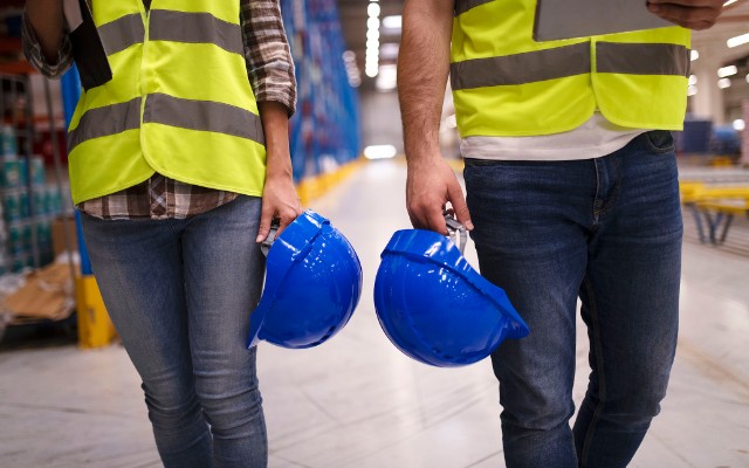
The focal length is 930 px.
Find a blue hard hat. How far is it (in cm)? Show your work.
Pixel: (440, 302)
Endpoints: (382, 254), (495, 348)
Size in the image = sqrt((495 - 382)**2 + (348 - 254)**2) = 147 px
Actual size ~ 25.0 cm
Distance = focal length * actual size / size in the image = 930 * 25.0 / 147 = 158.2 cm
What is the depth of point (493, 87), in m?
1.714
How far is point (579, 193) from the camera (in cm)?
169.6
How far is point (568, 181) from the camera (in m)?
1.691
